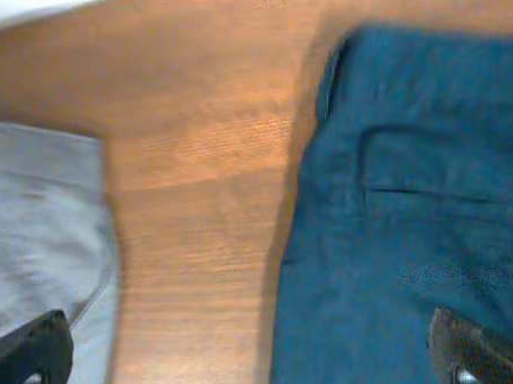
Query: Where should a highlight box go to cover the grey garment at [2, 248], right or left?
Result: Left
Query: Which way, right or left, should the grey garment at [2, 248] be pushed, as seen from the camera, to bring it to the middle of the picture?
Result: Right
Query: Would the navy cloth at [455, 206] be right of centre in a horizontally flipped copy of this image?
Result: No
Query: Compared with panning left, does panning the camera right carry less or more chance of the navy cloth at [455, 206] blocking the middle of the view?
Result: More
